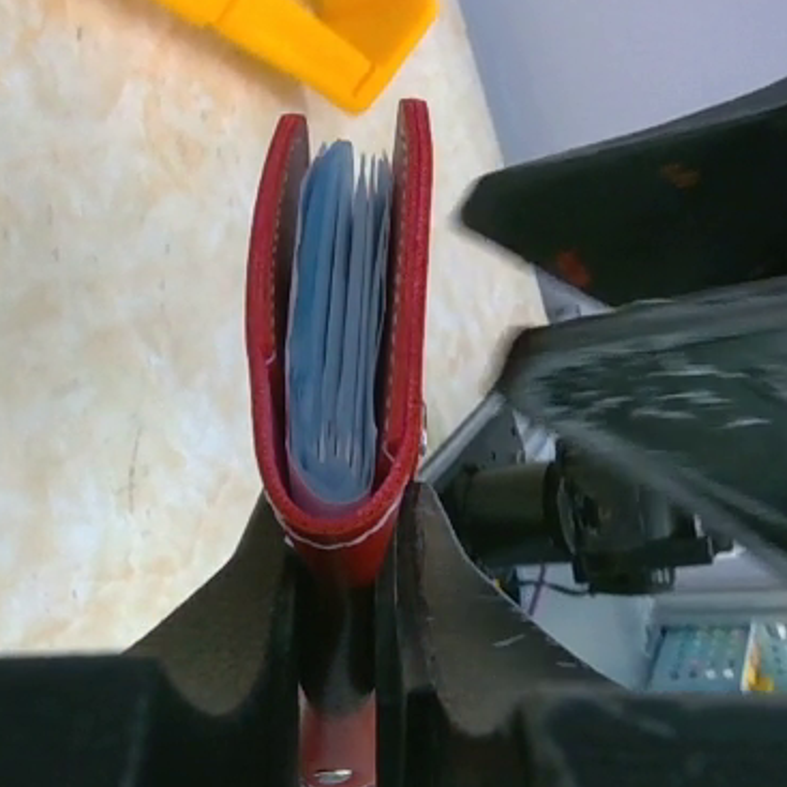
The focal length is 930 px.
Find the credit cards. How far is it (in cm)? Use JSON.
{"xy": [333, 329], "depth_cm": 11.0}
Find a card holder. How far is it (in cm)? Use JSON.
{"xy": [408, 297], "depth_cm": 11.1}
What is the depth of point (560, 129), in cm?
76.0
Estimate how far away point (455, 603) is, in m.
0.098
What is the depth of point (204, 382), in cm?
40.1
